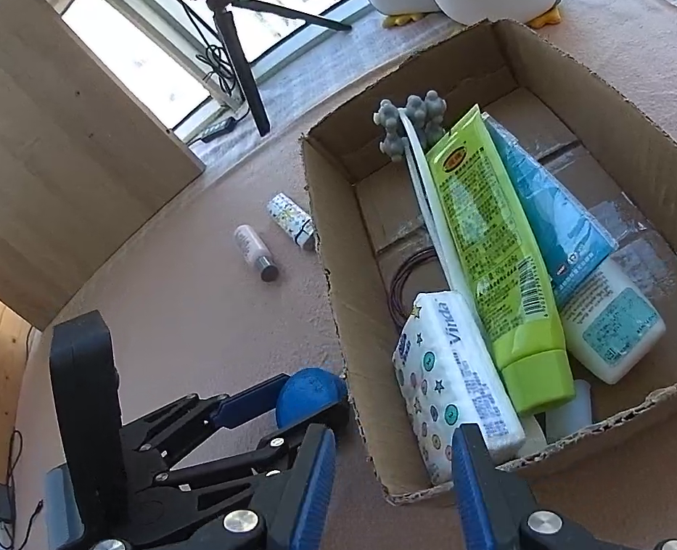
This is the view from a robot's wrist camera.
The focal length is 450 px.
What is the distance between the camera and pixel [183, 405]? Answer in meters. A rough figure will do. Maybe 0.27 meters.
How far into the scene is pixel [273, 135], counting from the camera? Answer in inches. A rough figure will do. Close to 19 inches.
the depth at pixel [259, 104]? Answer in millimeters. Somewhere near 499 millimeters.
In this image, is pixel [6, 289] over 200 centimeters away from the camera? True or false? False.
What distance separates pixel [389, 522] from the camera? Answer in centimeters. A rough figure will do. I'd say 21 centimeters.
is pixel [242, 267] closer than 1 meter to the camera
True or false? True.
